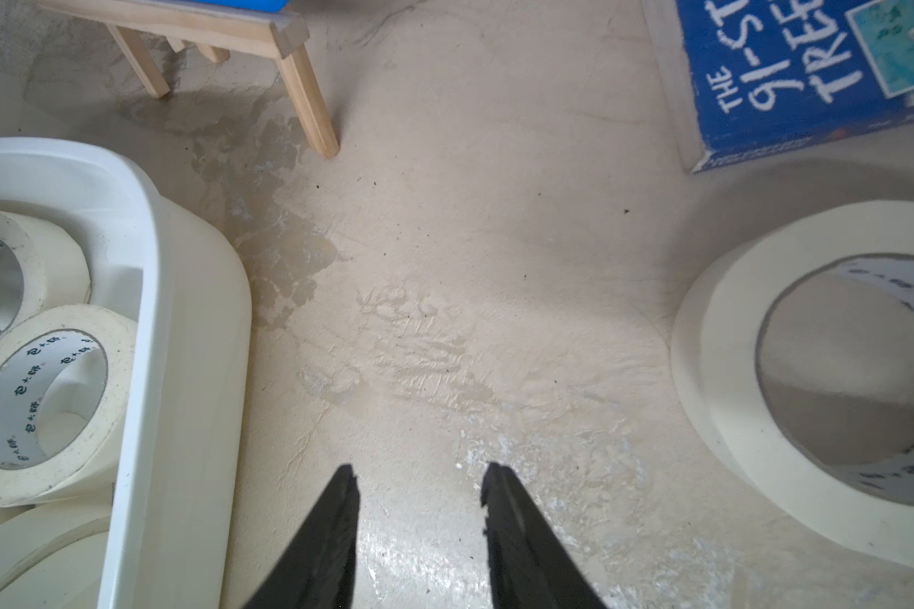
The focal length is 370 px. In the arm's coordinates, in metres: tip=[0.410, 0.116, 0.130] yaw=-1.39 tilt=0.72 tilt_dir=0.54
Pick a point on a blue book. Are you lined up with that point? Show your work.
Blue book: at (788, 72)
Spot straight below the gripper: (485, 423)
Error right in the image ≈ 0.139 m
Error up in the image ≈ 0.145 m
Image right, in the arm's axes = (cos(yaw), sin(yaw)) = (cos(-1.39), sin(-1.39)) = (0.180, -0.984)
Image up, in the arm's axes = (-sin(yaw), cos(yaw)) = (0.984, 0.180)
Move = error right × image right + error up × image up = 0.139 × (0.180, -0.984) + 0.145 × (0.984, 0.180) = (0.168, -0.111) m
New position = tip + move = (0.410, 0.116) + (0.168, -0.111) = (0.578, 0.005) m
Length of the move = √(0.168² + (-0.111)²) = 0.201 m
Lined up (within 0.02 m)? 0.201 ≥ 0.02, so no
